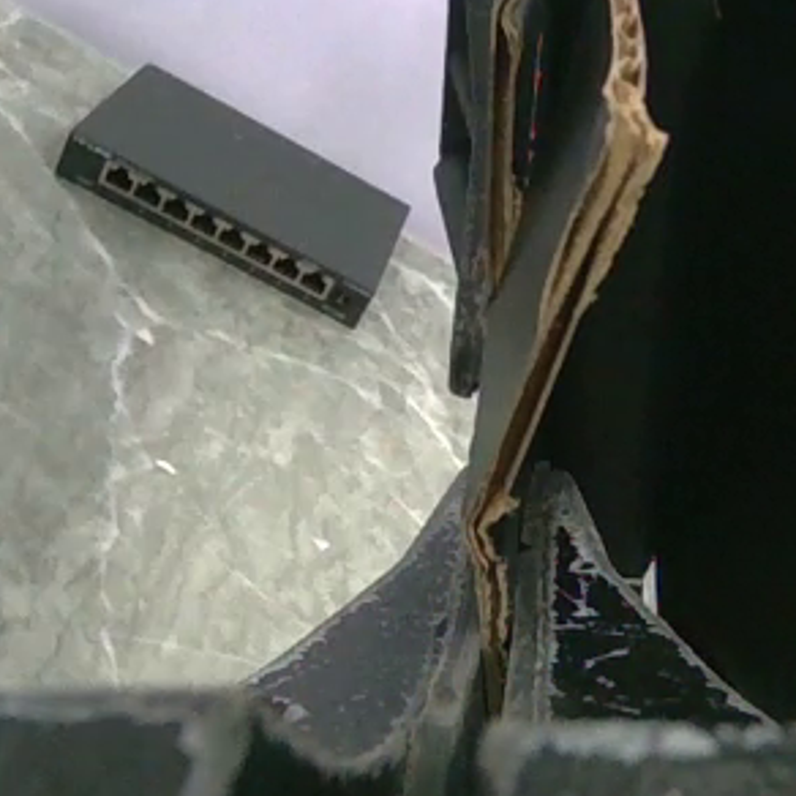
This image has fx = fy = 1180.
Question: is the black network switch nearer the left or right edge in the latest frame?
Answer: Left.

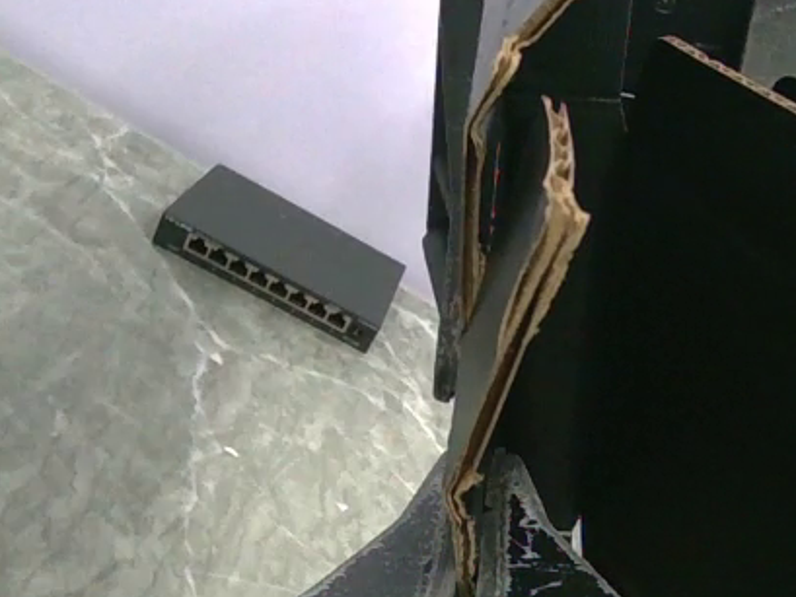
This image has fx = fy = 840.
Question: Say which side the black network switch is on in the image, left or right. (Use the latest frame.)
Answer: Left.

